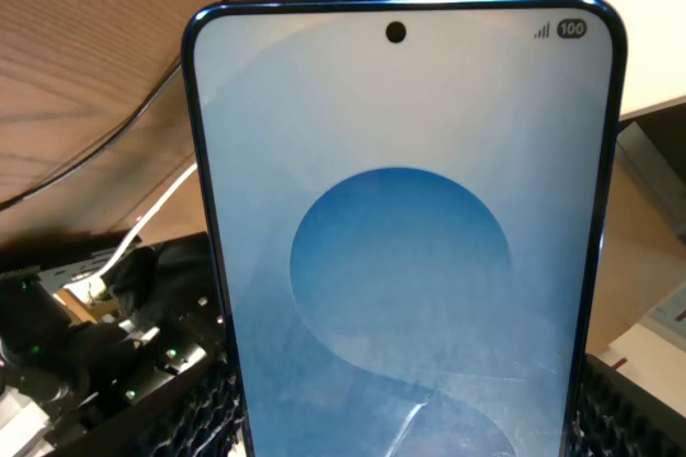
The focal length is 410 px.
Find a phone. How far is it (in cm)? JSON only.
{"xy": [404, 122], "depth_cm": 7.2}
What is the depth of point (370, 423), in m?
0.09
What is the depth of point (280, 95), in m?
0.07
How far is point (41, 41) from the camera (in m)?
0.24
